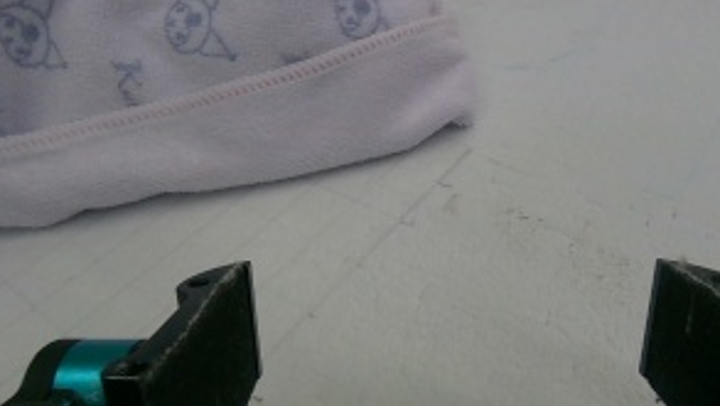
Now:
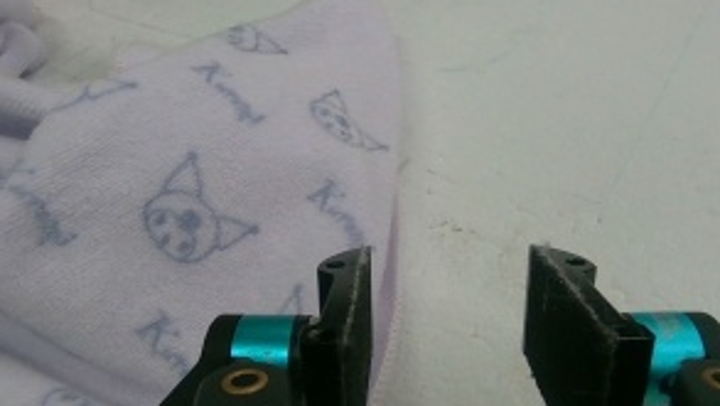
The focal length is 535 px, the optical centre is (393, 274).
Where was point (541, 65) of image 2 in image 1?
[605, 66]
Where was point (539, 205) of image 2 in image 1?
[609, 197]
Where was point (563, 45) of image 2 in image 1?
[626, 48]
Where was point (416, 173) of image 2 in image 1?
[479, 162]
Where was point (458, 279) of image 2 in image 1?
[526, 266]
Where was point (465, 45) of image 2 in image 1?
[525, 45]
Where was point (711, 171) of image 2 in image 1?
out of view
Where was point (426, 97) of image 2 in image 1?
[486, 91]
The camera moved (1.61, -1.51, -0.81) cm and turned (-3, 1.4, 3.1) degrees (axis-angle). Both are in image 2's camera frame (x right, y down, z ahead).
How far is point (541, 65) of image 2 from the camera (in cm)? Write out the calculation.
Same point in image 1: (605, 66)
Lens distortion: small
Corrected for the turn = (605, 66) rotated by (3, -1.4, -3.1) degrees = (582, 24)
Parallax in x = 582 - 541 = 41 px
Pixels from centre = 582 - 393 = 189 px
Depth = (focal length * move right - pixels from centre * move ahead) / parallax = (535 * 1.61 - 189 * (-0.81)) / 41 = (861.35 - (-153.09)) / 41 = 1014.44 / 41 = 24.7 cm
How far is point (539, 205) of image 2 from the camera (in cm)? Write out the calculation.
Same point in image 1: (609, 197)
Lens distortion: small
Corrected for the turn = (609, 197) rotated by (3, -1.4, -3.1) degrees = (591, 158)
Parallax in x = 591 - 539 = 52 px
Pixels from centre = 591 - 393 = 198 px
Depth = (focal length * move right - pixels from centre * move ahead) / parallax = (535 * 1.61 - 198 * (-0.81)) / 52 = (861.35 - (-160.38)) / 52 = 1021.73 / 52 = 19.6 cm
